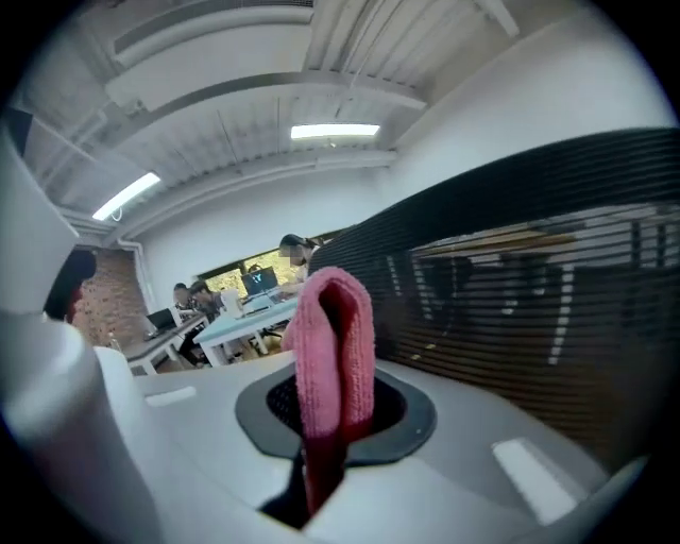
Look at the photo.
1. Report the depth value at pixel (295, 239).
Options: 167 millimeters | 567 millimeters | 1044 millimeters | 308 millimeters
1044 millimeters
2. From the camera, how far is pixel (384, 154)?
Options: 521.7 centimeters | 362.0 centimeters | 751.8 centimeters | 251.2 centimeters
251.2 centimeters
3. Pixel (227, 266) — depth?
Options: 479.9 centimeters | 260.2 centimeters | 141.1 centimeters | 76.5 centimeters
260.2 centimeters
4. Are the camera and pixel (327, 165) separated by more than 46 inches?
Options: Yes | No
Yes
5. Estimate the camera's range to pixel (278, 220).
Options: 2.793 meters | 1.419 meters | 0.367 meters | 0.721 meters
2.793 meters
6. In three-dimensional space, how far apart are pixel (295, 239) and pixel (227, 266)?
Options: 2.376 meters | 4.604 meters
2.376 meters
